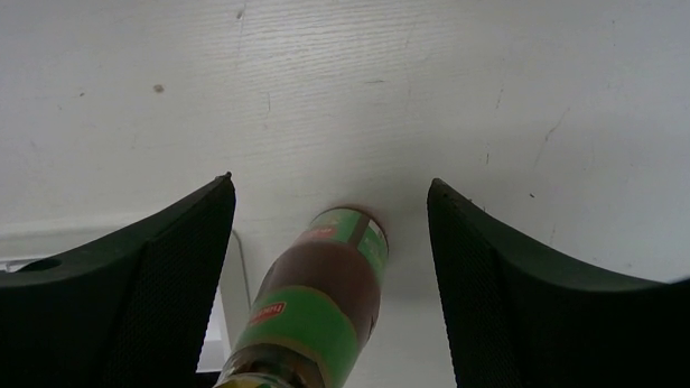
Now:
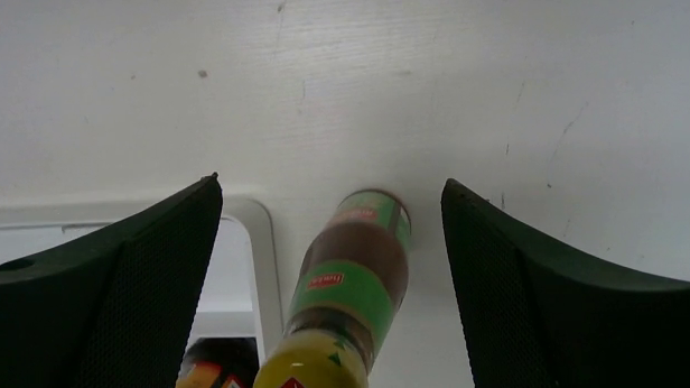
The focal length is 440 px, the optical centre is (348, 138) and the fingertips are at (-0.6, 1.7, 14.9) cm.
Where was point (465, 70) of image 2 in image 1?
[441, 74]
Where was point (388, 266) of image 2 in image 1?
[351, 286]
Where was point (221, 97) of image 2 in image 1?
[179, 113]
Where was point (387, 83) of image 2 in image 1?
[357, 93]
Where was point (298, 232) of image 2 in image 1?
[269, 255]
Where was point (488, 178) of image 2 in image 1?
[471, 176]
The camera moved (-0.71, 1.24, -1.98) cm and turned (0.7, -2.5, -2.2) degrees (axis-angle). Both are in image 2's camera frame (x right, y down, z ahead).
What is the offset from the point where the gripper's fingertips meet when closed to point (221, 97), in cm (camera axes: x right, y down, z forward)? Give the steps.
Match in image 1: (179, 113)
Lens distortion: small
With the camera's turn undone = (179, 113) rotated by (-0.7, 2.5, 2.2) degrees = (202, 113)
Disparity in x = 202 − 221 = -19 px
Pixels from centre = 202 − 348 = -146 px
Depth = (focal length × move right − pixels from centre × move ahead) / disparity = (440 × (-0.71) − (-146) × (-1.98)) / (-19) = (-312.4 − 289.08) / (-19) = -601.48 / (-19) = 31.7 cm
Right of the camera = (x − centre x) × depth / focal length = (221 − 348) × 31.7 / 440 = -9.1 cm
Down from the camera = (y − centre y) × depth / focal length = (97 − 138) × 31.7 / 440 = -3.0 cm
From the fingertips = (right, down, depth) − fingertips = (-9.1, -3.0, 31.7) − (-0.6, 1.7, 14.9) = (-8.5, -4.7, 16.8) cm
Between the fingers? no
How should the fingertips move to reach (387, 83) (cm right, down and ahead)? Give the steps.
Match in image 1: (357, 93)
Lens distortion: small
With the camera's turn undone = (357, 93) rotated by (-0.7, 2.5, 2.2) degrees = (378, 99)
Disparity in y = 99 − 83 = 16 px
Pixels from centre = 99 − 138 = -39 px
Depth = (focal length × move down − pixels from centre × move ahead) / disparity = (440 × 1.24 − (-39) × (-1.98)) / 16 = (545.6 − 77.22) / 16 = 468.38 / 16 = 29.3 cm
Right of the camera = (x − centre x) × depth / focal length = (387 − 348) × 29.3 / 440 = 2.6 cm
Down from the camera = (y − centre y) × depth / focal length = (83 − 138) × 29.3 / 440 = -3.7 cm
From the fingertips = (right, down, depth) − fingertips = (2.6, -3.7, 29.3) − (-0.6, 1.7, 14.9) = (3.2, -5.4, 14.4) cm
Between the fingers? no
